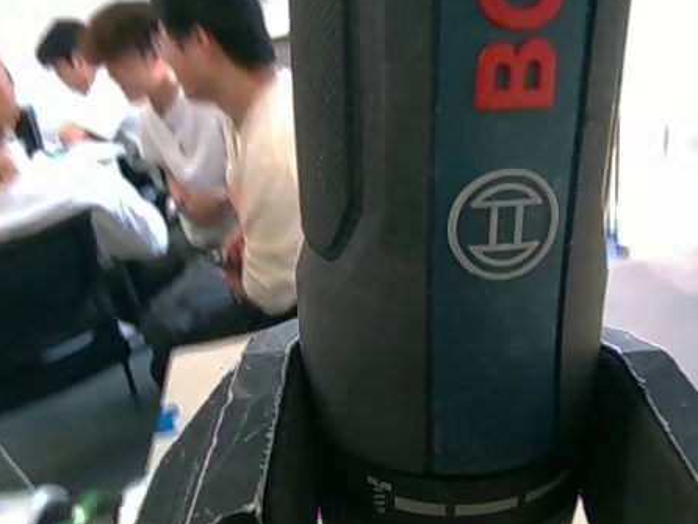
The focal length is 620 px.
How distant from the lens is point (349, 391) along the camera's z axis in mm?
69

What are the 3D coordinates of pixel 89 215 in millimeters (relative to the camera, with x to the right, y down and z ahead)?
(-511, -93, 1247)

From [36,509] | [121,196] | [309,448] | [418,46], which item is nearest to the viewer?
[418,46]

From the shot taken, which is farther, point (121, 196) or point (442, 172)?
point (121, 196)

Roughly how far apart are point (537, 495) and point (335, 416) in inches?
1.03

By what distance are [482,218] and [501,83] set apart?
1.3 cm

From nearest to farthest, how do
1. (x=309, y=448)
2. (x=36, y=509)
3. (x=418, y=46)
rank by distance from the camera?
1. (x=418, y=46)
2. (x=309, y=448)
3. (x=36, y=509)

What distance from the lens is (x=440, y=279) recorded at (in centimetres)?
6.0

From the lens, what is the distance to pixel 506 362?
0.207ft

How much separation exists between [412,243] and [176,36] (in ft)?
3.561

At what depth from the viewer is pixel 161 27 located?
1.047 metres

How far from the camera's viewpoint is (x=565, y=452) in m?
0.071

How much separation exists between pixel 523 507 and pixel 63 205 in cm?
126.6

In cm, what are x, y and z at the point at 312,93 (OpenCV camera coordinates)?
(-0.4, -1.7, 6.2)

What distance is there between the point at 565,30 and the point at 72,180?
1323 mm

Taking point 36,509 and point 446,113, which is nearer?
point 446,113

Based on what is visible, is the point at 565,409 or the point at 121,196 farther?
the point at 121,196

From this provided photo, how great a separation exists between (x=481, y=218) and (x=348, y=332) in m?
0.019

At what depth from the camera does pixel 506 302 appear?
0.200ft

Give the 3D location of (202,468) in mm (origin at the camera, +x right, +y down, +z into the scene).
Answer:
(-14, 20, 62)

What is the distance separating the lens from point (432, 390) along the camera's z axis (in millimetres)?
65

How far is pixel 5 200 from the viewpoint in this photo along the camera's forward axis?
1139 mm

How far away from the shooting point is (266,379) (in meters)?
0.072
